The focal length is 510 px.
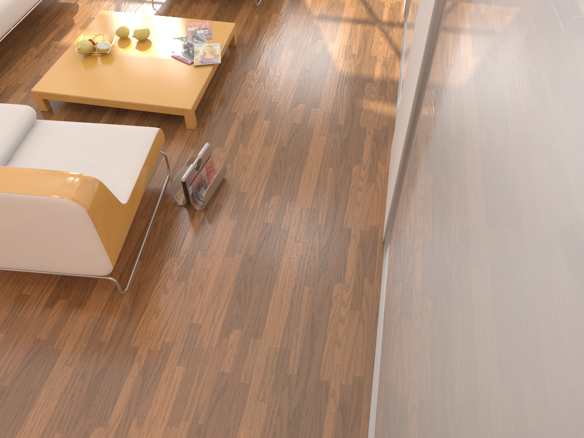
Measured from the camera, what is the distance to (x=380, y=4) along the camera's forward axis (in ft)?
13.2

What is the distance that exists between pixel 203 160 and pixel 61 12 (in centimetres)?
233

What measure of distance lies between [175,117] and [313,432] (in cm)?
203

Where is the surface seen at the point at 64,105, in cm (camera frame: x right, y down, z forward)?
(-143, -72, 318)

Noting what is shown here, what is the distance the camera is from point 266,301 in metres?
2.24

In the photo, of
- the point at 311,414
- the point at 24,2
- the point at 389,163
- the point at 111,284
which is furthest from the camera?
the point at 24,2

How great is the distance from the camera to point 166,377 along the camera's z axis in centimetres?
202

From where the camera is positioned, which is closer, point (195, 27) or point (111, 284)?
point (111, 284)

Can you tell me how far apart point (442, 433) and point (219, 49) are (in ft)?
9.87

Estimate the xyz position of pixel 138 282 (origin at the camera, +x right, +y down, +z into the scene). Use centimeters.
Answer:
(-70, 29, 231)

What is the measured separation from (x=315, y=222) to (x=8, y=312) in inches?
57.1

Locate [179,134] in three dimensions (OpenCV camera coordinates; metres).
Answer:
(-0.66, -0.50, 2.99)

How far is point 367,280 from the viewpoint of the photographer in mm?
2314

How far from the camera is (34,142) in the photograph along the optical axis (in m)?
2.40

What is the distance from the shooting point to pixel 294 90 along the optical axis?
3.28m

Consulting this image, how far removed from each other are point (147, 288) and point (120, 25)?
2.15 m

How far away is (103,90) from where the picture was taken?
9.91 ft

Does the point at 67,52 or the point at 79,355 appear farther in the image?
the point at 67,52

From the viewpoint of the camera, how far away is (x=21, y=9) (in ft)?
11.6

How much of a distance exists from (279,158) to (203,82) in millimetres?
709

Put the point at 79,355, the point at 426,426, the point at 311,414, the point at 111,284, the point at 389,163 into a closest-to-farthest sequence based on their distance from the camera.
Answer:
the point at 426,426 < the point at 311,414 < the point at 79,355 < the point at 111,284 < the point at 389,163

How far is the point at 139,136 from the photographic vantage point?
2437 mm

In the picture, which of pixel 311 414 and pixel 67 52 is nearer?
pixel 311 414
